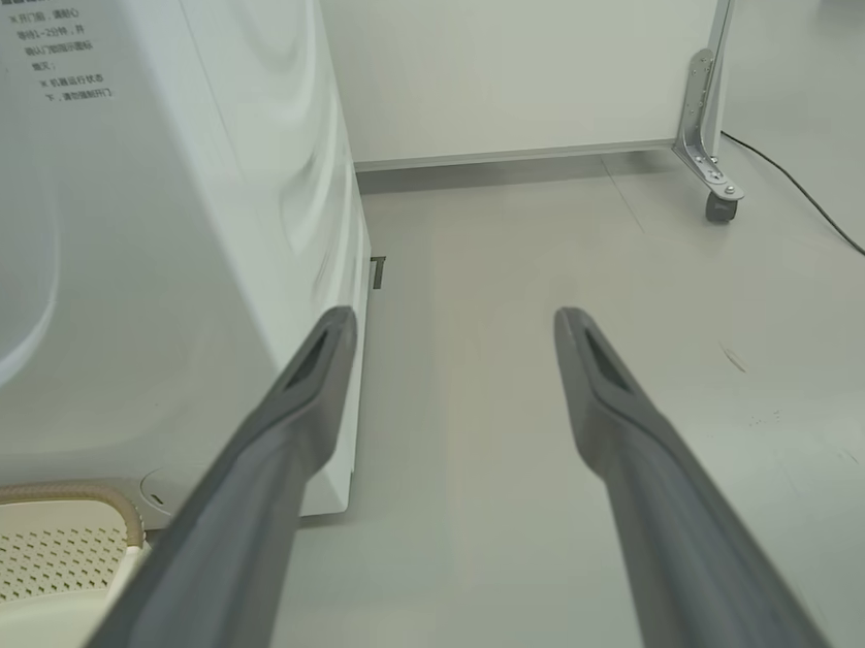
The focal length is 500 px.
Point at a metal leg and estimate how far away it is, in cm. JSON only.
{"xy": [690, 146], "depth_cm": 88.6}
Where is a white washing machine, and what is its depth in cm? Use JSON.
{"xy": [75, 53], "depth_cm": 20.7}
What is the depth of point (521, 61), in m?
0.798
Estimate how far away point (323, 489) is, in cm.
45.0
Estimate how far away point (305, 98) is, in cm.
48.9
